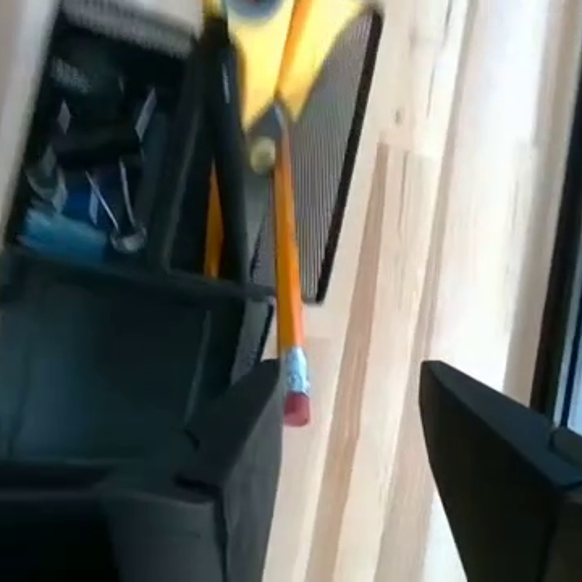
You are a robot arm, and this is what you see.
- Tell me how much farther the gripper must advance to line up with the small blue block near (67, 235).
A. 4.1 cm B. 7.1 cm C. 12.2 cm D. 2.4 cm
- C
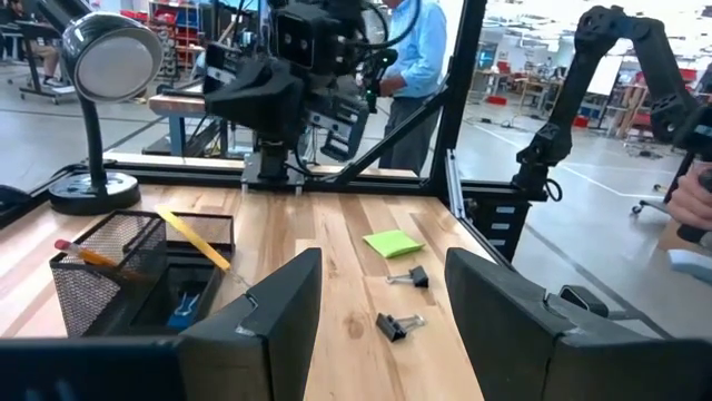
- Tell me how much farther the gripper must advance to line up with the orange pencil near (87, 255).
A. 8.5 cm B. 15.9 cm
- B
